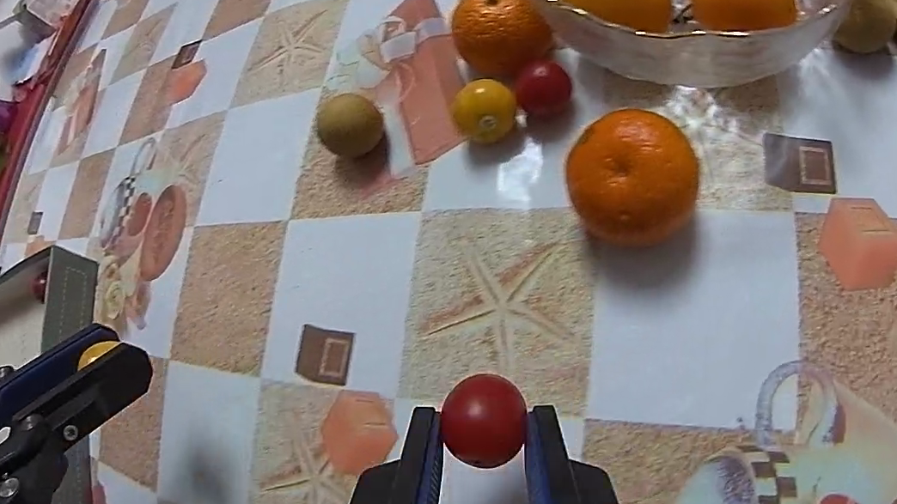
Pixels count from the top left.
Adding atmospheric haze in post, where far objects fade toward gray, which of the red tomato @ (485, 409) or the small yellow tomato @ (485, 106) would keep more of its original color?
the red tomato
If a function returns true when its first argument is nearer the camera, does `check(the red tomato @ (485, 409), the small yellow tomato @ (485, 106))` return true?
yes
